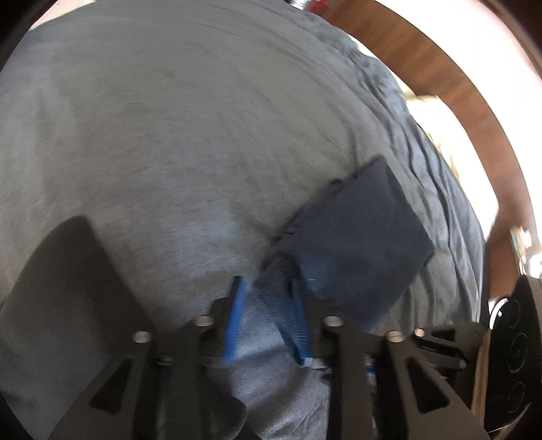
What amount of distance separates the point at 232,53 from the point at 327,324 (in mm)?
405

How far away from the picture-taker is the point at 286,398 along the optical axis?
0.14 metres

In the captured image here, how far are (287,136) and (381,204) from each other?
14.0cm

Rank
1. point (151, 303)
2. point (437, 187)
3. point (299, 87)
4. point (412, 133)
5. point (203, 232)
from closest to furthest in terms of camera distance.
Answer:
point (151, 303), point (203, 232), point (299, 87), point (437, 187), point (412, 133)

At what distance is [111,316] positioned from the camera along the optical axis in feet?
0.35

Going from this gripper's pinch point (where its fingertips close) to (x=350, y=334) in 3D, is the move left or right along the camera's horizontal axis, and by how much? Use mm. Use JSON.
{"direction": "right", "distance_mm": 30}

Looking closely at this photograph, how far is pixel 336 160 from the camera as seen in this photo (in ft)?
0.87

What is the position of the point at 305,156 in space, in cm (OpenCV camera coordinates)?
(4.5, -9.0, 23.7)

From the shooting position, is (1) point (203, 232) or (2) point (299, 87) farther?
(2) point (299, 87)

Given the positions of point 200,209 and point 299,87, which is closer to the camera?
point 200,209

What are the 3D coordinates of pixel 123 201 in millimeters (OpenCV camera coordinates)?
(-114, -23, 134)

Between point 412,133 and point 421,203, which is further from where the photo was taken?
point 412,133

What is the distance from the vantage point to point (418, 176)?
411 mm

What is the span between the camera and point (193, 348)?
6.1cm

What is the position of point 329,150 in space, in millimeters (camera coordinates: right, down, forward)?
(84, -111, 263)

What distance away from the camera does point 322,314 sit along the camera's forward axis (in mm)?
83

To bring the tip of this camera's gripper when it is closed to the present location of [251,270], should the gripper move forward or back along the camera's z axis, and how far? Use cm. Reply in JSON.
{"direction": "forward", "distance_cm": 3.4}

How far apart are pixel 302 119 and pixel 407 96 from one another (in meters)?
0.76

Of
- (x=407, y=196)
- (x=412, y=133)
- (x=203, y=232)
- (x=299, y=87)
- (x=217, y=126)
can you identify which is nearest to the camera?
(x=203, y=232)

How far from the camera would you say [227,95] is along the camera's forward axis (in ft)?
0.72

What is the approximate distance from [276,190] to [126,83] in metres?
0.24

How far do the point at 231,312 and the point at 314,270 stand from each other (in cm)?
9.0

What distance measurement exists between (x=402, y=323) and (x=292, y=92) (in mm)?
382

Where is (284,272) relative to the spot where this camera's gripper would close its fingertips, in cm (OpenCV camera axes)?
(1.2, -0.5, 1.8)

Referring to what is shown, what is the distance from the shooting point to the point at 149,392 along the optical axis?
4.5cm

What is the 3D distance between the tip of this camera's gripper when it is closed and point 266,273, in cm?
2.1

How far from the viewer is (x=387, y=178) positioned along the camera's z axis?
0.25 m
